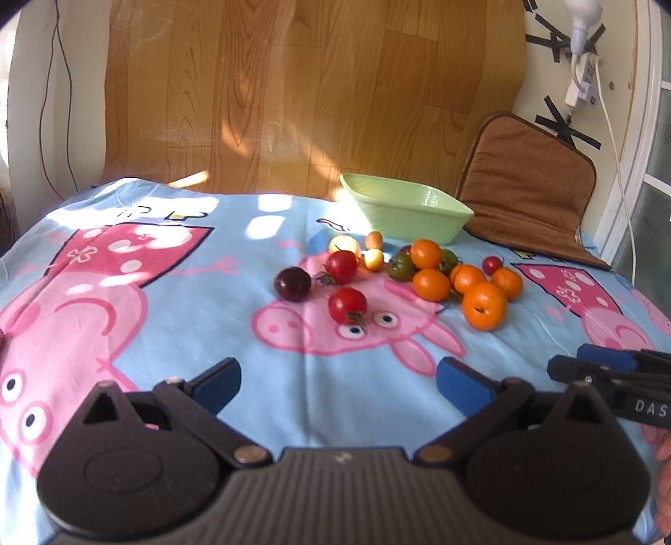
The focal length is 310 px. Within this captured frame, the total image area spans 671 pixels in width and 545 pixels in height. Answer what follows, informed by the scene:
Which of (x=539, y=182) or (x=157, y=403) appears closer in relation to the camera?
(x=157, y=403)

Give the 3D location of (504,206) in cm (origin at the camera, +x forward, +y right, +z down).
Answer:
(56.9, 33.3, -16.9)

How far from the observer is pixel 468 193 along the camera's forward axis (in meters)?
0.553

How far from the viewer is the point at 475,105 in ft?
1.495

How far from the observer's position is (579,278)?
413 mm

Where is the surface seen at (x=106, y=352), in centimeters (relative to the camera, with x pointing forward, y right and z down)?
(16.7, -16.3, 4.4)

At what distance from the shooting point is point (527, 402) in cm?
8.0

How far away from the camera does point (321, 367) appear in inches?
7.83

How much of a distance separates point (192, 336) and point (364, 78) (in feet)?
1.503

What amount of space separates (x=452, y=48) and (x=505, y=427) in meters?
0.561

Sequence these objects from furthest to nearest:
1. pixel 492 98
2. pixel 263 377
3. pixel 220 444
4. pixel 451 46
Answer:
1. pixel 492 98
2. pixel 451 46
3. pixel 263 377
4. pixel 220 444

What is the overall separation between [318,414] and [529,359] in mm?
184

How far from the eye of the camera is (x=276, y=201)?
46.0 centimetres

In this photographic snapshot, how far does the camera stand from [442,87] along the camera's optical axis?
432 millimetres

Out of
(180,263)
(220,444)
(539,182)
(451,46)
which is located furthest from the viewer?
(539,182)

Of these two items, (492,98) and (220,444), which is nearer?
(220,444)

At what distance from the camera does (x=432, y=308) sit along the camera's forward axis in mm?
274

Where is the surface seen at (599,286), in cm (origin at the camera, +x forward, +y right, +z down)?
(40.4, 44.2, -0.4)

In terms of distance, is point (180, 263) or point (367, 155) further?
point (367, 155)

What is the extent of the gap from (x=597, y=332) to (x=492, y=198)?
0.363 metres

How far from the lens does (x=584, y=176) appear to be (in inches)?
21.24

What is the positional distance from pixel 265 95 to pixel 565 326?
21.43 inches

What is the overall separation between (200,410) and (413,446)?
12.8cm
